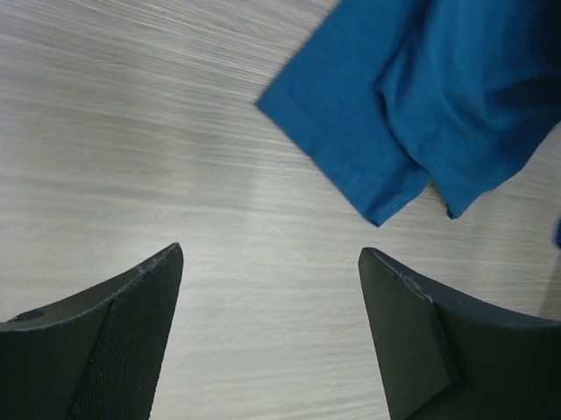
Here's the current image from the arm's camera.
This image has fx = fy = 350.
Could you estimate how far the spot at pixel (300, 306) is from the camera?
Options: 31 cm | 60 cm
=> 31 cm
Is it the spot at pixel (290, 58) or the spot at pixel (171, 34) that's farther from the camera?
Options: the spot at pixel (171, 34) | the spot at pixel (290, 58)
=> the spot at pixel (290, 58)
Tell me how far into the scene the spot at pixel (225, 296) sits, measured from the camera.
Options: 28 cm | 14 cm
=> 28 cm
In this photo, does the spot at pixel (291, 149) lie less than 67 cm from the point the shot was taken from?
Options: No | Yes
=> Yes
